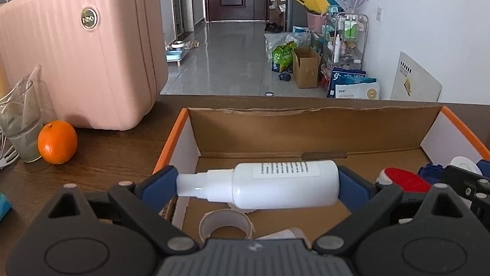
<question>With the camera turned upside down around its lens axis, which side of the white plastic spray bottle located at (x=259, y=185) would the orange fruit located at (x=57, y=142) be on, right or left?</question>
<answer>right</answer>
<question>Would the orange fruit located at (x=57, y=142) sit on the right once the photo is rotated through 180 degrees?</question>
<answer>yes</answer>
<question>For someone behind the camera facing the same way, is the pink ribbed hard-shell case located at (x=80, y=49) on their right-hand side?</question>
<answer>no</answer>
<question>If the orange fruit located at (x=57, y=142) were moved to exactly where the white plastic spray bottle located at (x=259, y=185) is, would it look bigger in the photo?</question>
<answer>yes</answer>
